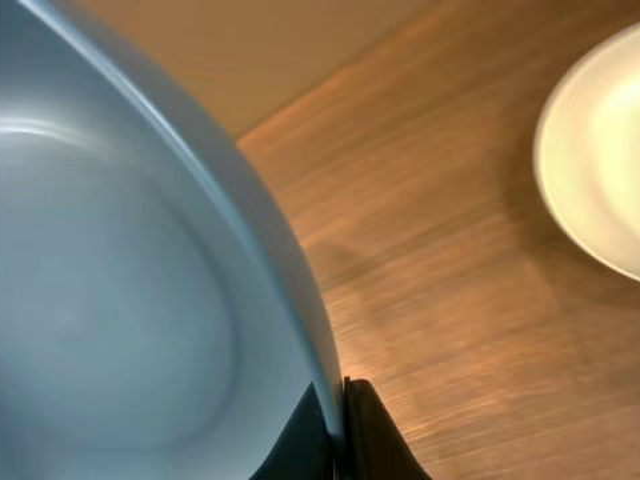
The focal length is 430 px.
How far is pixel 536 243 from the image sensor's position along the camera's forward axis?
34.3 cm

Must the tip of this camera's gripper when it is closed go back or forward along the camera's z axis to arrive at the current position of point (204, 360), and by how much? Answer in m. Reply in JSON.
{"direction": "forward", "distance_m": 0.031}

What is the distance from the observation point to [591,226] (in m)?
0.306

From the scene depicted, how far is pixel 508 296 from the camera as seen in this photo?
1.128 feet

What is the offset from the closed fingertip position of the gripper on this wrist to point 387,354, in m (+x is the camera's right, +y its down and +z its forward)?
(0.054, 0.067, 0.289)

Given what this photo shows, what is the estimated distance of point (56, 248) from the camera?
0.120 meters

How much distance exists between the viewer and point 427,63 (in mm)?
432

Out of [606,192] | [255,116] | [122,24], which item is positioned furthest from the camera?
[255,116]

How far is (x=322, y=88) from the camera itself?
0.492 m

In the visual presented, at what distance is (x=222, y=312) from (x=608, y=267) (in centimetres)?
31.4

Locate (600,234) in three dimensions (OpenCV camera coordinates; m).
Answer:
(0.207, -0.004, 0.304)

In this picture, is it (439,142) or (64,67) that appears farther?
(439,142)

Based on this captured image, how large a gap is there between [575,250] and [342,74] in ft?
0.999

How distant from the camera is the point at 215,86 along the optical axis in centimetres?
46.4

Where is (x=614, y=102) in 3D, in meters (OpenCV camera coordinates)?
(0.229, -0.108, 0.319)

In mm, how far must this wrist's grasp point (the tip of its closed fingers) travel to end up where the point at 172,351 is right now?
58

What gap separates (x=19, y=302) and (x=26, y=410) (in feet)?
0.123

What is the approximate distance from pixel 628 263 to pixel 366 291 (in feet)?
0.700

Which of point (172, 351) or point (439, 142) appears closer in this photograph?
point (172, 351)

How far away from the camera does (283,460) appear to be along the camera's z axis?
6.0 cm

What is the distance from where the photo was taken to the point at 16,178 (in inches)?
4.51

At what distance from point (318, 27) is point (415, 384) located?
35.5cm

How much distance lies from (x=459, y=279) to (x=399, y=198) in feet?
0.321

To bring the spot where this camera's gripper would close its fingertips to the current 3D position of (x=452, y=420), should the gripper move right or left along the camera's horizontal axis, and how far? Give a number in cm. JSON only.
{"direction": "right", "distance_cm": 10.2}

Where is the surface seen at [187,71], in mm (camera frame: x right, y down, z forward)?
(-131, -168, 439)

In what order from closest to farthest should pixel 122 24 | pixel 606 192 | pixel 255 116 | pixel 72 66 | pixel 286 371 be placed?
pixel 72 66 → pixel 286 371 → pixel 606 192 → pixel 122 24 → pixel 255 116
